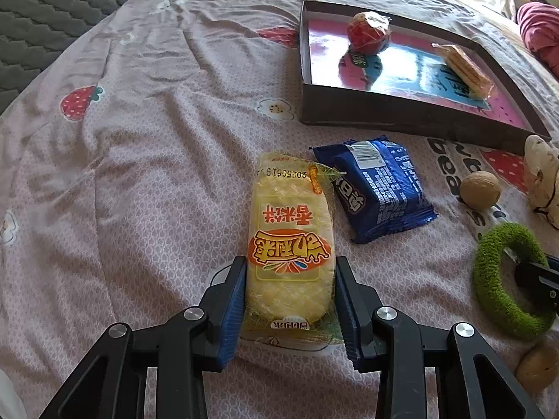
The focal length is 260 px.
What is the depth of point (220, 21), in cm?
30.4
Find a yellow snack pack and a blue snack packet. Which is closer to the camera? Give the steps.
Yellow snack pack: at (291, 250), depth ≈ 11.3 cm
Blue snack packet: at (381, 194), depth ≈ 14.4 cm
Comparison: 11.3 < 14.4
Closer: yellow snack pack
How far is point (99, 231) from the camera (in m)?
0.132
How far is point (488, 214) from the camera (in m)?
0.165
